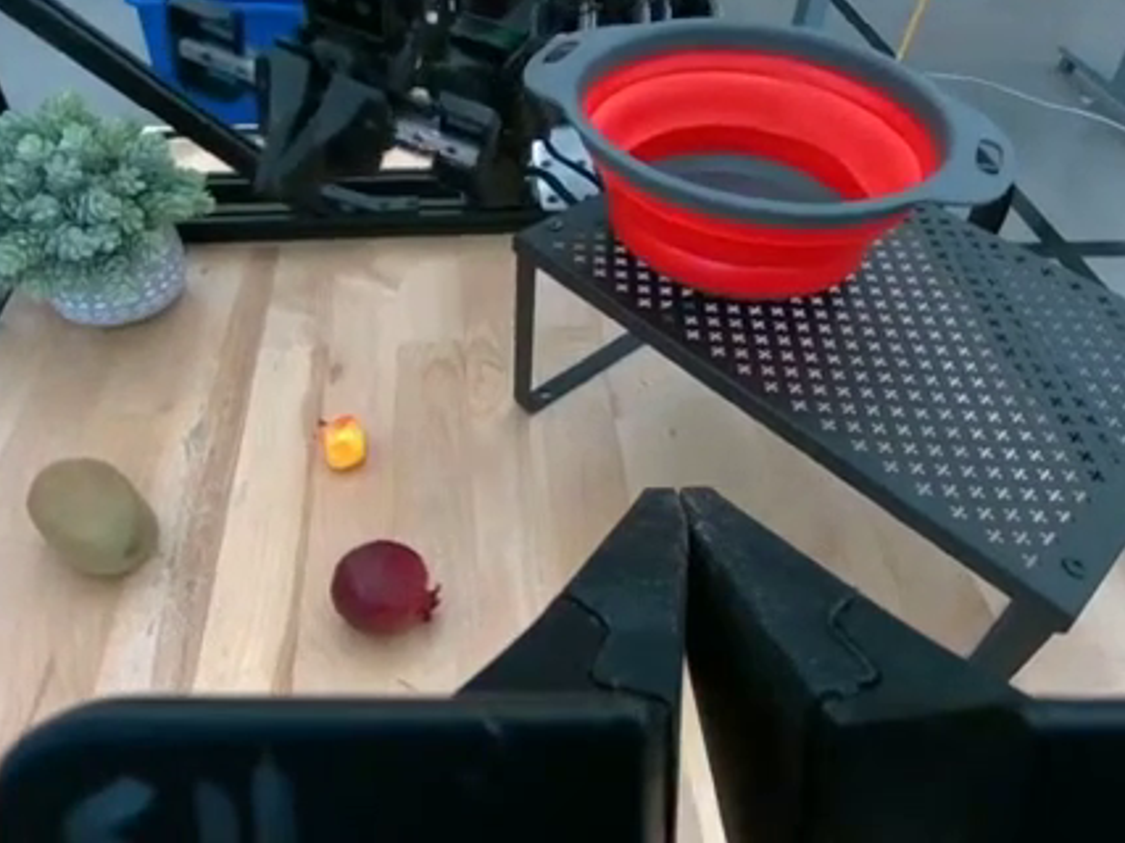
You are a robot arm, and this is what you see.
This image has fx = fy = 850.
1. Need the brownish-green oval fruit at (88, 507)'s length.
Estimated 70 mm.
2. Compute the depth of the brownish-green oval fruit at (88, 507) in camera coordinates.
Maybe 436 mm.
